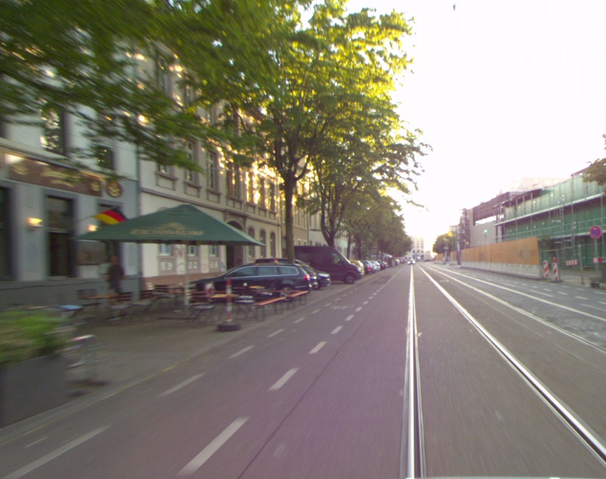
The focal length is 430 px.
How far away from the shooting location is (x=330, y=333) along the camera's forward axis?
9912mm

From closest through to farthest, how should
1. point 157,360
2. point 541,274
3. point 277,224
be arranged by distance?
point 157,360, point 541,274, point 277,224

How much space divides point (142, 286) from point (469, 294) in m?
13.0

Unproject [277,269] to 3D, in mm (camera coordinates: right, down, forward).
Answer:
(-790, 1206, 17510)

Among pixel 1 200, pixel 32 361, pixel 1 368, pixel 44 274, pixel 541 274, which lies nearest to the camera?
pixel 1 368

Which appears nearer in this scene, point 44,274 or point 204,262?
point 44,274

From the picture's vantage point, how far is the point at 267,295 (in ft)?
50.9

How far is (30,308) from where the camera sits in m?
14.0

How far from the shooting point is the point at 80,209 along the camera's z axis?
52.6 ft

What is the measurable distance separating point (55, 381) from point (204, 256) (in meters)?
18.2

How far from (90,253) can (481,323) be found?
12.7 meters

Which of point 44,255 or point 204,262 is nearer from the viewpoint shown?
point 44,255

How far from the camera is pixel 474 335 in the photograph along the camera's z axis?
830cm

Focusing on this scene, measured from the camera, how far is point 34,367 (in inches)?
215

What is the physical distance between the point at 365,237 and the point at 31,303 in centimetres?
3677

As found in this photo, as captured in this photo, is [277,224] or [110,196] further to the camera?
[277,224]

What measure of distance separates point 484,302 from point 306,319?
243 inches

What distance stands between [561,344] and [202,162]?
20342 millimetres

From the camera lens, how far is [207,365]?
25.7ft

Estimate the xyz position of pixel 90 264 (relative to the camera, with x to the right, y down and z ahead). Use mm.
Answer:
(-6528, 890, 16060)

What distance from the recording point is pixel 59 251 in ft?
51.8

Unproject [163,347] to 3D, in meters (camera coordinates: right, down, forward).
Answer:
(-2.71, 2.25, 9.77)

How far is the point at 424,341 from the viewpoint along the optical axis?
8.10 meters
